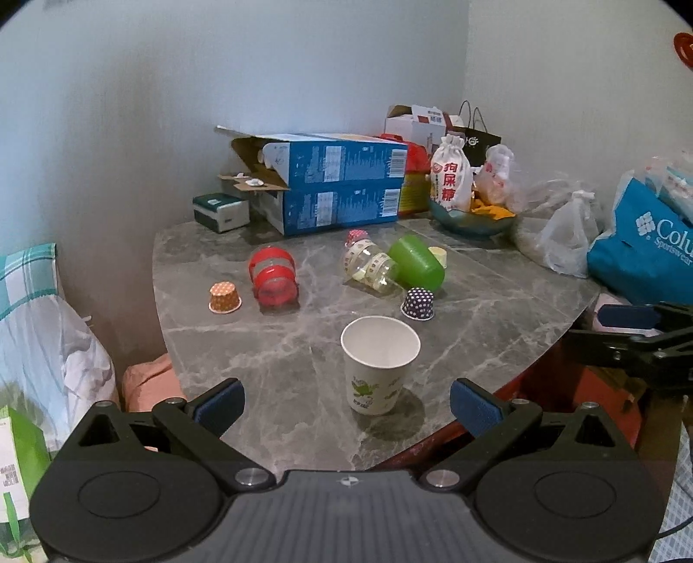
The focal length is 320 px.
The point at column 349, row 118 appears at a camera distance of 86.4 cm.
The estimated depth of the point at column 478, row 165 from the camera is 103.1 cm.
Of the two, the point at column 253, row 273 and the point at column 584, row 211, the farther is the point at column 584, row 211.
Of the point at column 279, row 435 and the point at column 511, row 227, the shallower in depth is the point at column 279, row 435.
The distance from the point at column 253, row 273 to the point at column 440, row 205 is 49.1 cm.
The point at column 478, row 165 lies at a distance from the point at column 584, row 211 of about 48.6 cm.
